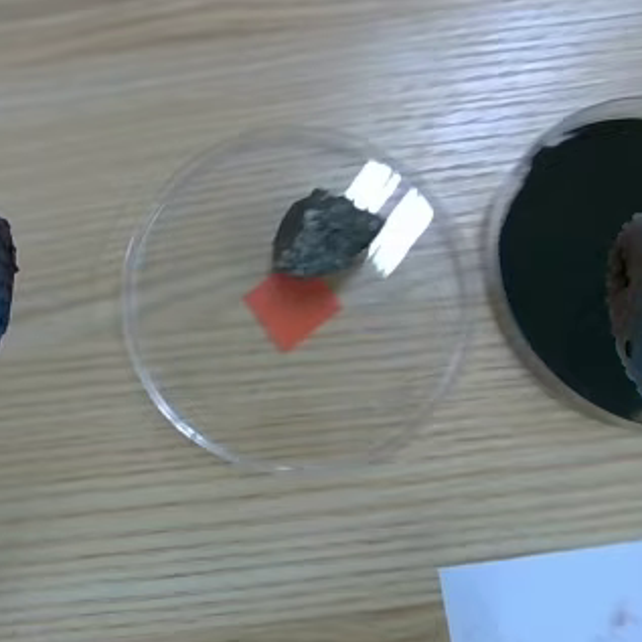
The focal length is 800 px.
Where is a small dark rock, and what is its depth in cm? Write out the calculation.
Location: (323, 235)
Endpoints: (302, 276), (345, 198)
Span in pixels = √((345 - 302)² + (276 - 198)²) = 89 px
Actual span ≈ 2.3 cm
Depth = focal length × actual span / span in pixels = 800 × 2.3 / 89 = 20.7 cm
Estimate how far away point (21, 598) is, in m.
0.202
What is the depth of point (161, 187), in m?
0.228
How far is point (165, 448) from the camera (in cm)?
21.0
